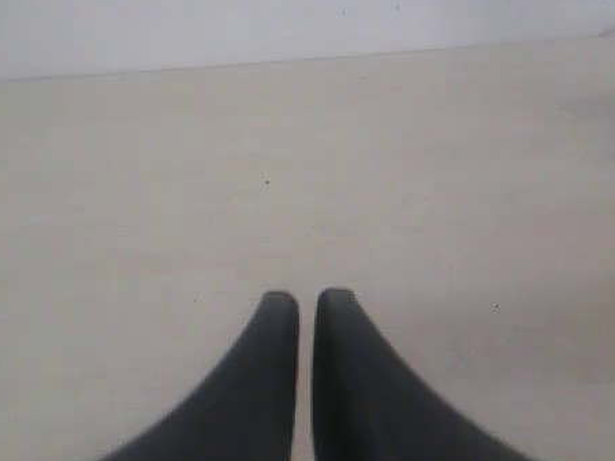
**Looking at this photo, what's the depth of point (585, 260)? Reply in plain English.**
39.9 centimetres from the camera.

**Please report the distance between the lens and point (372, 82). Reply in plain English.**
It's 60.9 centimetres away.

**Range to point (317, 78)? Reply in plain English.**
Its depth is about 62.4 centimetres.

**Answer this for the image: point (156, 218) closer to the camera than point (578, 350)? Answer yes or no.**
No

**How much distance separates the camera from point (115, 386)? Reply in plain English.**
Close to 34.4 centimetres.

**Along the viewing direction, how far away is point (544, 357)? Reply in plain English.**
Its depth is about 34.2 centimetres.

